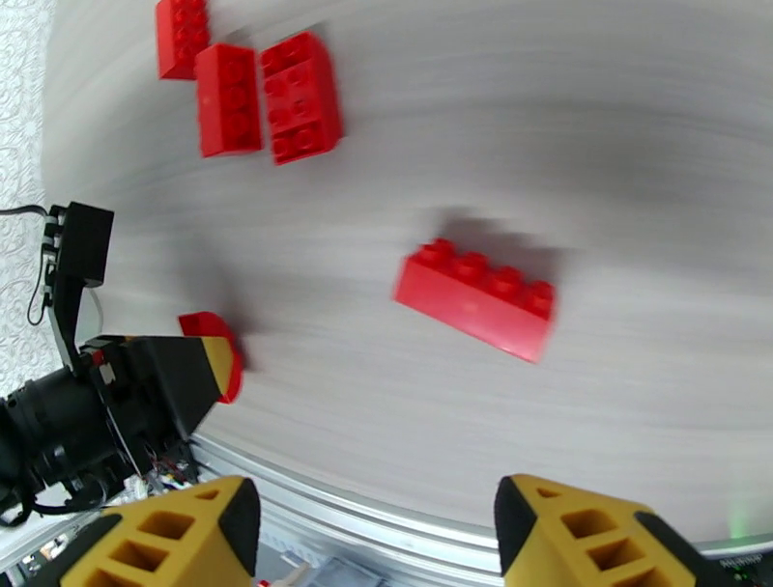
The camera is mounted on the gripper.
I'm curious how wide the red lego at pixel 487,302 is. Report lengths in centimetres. 2.8 centimeters
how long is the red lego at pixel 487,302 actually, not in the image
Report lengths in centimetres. 6.1 centimeters
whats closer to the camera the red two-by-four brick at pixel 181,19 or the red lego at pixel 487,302 The red lego
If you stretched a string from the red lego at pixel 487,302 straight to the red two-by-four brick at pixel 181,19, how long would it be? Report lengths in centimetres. 24.5 centimeters
